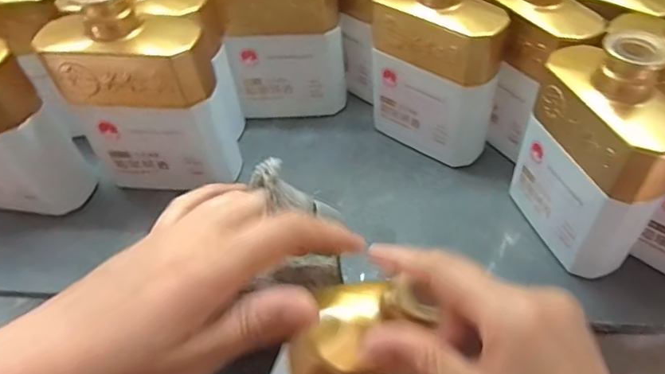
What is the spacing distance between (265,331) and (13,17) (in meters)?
0.362

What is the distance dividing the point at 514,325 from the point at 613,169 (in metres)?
0.158

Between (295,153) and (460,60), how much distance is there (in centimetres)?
18.5

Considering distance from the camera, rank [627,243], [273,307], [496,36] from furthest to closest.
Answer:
1. [496,36]
2. [627,243]
3. [273,307]

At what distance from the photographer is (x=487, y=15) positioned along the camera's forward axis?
36.9 cm

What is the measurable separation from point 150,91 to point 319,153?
161 millimetres

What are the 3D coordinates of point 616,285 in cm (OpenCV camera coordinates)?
(22.2, 7.6, 35.2)

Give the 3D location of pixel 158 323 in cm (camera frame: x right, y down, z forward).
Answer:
(-6.3, 5.1, 18.9)

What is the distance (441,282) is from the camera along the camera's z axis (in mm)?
205

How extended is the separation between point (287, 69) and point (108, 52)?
158 mm

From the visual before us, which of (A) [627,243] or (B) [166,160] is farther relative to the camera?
(B) [166,160]

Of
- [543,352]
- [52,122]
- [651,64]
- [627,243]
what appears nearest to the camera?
[543,352]

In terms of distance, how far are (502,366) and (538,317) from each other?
0.94 inches

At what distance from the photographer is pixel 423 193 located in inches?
17.22

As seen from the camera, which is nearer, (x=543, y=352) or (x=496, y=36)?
(x=543, y=352)

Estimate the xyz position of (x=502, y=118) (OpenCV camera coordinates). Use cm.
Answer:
(15.8, -6.2, 43.7)

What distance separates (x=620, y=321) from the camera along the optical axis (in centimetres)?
32.8

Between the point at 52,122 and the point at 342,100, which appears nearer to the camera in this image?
the point at 52,122

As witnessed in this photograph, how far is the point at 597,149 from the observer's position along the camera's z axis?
0.962 feet

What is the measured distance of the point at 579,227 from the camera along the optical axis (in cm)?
33.1

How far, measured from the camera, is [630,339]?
434mm

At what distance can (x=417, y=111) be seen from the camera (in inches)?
17.22

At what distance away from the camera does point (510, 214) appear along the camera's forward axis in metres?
0.409
